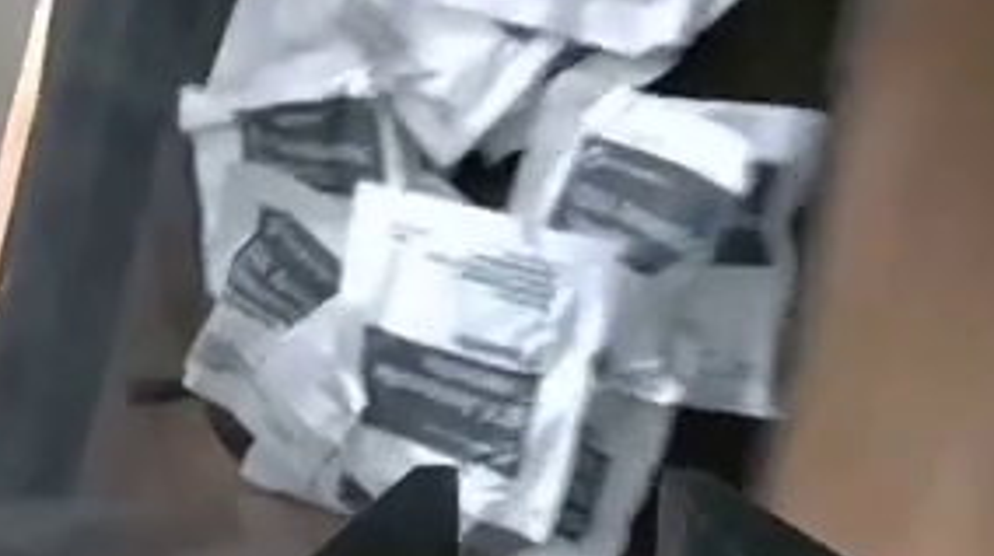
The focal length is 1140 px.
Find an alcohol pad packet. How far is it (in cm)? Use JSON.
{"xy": [481, 295], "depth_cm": 20.1}
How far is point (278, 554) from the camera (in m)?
0.224
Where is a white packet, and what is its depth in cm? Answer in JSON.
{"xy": [638, 180], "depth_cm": 19.8}
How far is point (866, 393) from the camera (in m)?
0.202
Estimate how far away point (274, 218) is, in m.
0.221
